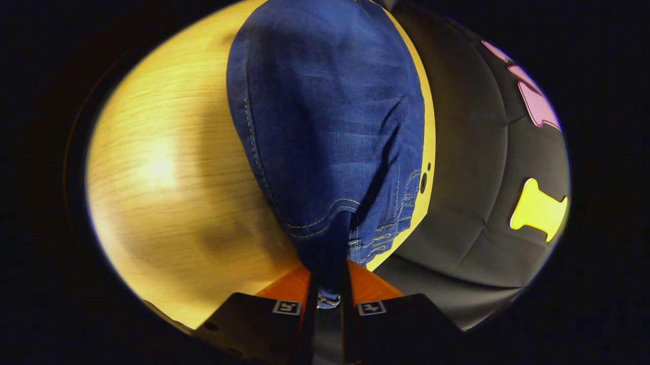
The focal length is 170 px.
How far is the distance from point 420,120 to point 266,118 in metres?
0.297

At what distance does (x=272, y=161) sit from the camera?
0.273ft

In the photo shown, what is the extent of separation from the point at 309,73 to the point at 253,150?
0.068m

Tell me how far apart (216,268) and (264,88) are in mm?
123

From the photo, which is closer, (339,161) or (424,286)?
(339,161)

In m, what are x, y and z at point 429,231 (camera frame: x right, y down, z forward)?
(0.384, 0.192, 0.495)

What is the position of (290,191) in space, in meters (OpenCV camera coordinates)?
(-0.021, 0.004, 0.092)

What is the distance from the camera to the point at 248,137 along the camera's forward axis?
0.074 metres

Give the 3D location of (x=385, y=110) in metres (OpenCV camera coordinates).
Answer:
(0.065, -0.094, 0.150)

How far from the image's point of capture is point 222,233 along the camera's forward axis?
0.075 meters

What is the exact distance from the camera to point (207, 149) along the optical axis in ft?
0.207

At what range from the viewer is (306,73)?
3.19 inches

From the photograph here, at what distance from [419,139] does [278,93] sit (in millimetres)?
270

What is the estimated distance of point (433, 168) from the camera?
1.464 feet

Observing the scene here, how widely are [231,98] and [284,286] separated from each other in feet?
0.406

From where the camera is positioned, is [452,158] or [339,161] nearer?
[339,161]

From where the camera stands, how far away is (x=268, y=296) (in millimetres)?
63

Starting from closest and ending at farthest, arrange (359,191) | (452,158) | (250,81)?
(250,81)
(359,191)
(452,158)

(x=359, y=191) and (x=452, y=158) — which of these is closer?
(x=359, y=191)

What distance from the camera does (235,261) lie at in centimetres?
8.1

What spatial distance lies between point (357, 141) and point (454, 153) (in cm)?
45.7

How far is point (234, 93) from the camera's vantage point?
0.061 meters

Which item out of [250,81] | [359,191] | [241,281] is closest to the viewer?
[250,81]
